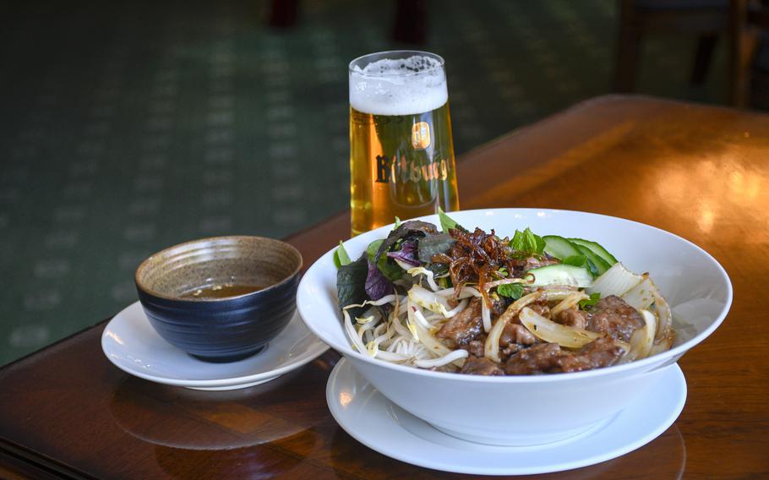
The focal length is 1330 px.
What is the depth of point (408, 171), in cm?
91.3
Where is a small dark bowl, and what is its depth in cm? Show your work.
Position in the image: (220, 313)
Opposite edges: (141, 303), (297, 285)
Size in pixels = sqrt((297 - 141)^2 + (303 - 285)^2) = 157 px
True size ≈ 9.6 cm
Depth = focal length * true size / size in pixels = 1330 * 9.6 / 157 = 81.3 cm
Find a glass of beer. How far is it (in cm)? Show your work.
Position in the image: (399, 139)
Opposite edges: (399, 216), (400, 51)
Size in pixels = sqrt((400 - 399)^2 + (216 - 51)^2) = 165 px
True size ≈ 11.4 cm
Depth = focal length * true size / size in pixels = 1330 * 11.4 / 165 = 91.9 cm
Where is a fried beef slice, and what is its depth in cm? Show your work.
Position in the image: (563, 358)
Opposite edges: (504, 365), (624, 351)
Size in pixels = sqrt((624 - 504)^2 + (365 - 351)^2) = 121 px
True size ≈ 6.3 cm
Depth = focal length * true size / size in pixels = 1330 * 6.3 / 121 = 69.2 cm
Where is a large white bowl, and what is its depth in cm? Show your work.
Position in the image: (550, 391)
Opposite edges: (357, 368), (729, 297)
Size in pixels = sqrt((729 - 357)^2 + (368 - 297)^2) = 379 px
True size ≈ 19.8 cm
Depth = focal length * true size / size in pixels = 1330 * 19.8 / 379 = 69.5 cm
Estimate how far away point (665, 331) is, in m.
0.740
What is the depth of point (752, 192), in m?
1.073
